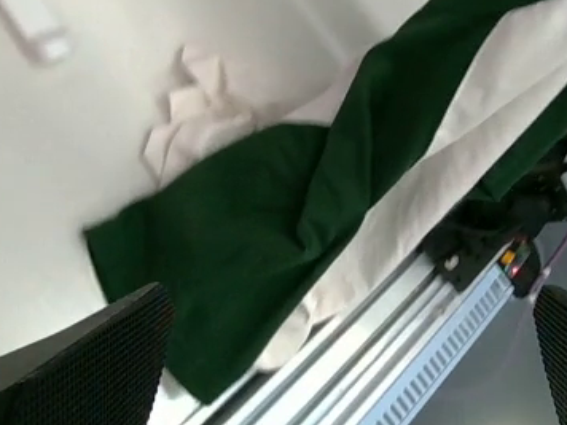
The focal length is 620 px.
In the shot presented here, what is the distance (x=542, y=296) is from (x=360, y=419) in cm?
45.7

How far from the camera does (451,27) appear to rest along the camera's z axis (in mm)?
384

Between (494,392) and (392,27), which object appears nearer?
(494,392)

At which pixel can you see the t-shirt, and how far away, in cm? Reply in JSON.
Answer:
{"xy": [265, 217], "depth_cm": 51.1}

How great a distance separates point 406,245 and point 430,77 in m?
0.160

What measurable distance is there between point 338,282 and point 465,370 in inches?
7.69

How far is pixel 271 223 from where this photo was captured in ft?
1.671

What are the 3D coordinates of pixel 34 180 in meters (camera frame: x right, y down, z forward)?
(-0.189, -0.024, 0.502)

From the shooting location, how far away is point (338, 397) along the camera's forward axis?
22.08 inches

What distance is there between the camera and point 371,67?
0.427 meters

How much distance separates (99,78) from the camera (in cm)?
54.6

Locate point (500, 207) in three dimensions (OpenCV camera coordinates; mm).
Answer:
(226, -5, 625)

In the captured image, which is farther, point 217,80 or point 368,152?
point 217,80

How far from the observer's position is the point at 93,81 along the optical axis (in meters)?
0.543

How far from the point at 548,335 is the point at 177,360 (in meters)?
0.386

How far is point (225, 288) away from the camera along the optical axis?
1.597ft

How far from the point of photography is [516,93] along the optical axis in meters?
0.392

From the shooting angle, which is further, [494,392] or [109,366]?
[494,392]
